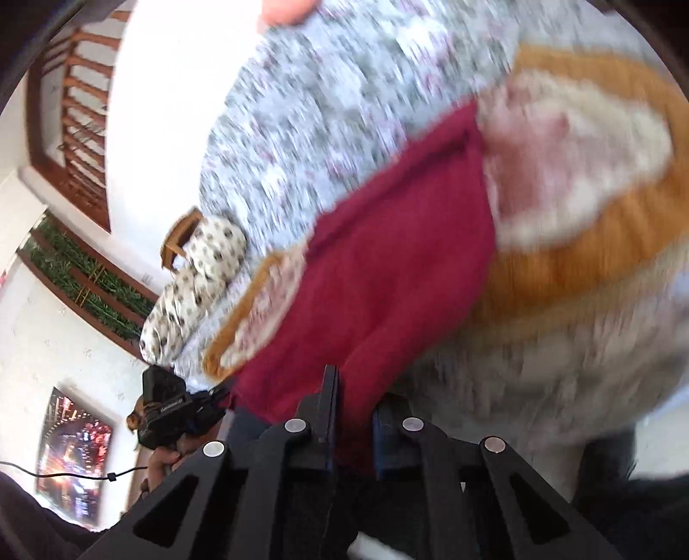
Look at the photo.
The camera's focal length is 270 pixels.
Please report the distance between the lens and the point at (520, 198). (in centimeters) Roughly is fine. Approximately 15 cm
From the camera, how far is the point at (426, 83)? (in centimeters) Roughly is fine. Approximately 39 cm
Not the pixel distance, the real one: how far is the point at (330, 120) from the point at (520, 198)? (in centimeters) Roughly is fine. Approximately 58 cm
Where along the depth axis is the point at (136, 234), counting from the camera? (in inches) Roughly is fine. Approximately 66 in
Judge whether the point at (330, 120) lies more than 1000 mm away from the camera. No
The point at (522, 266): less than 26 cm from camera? Yes
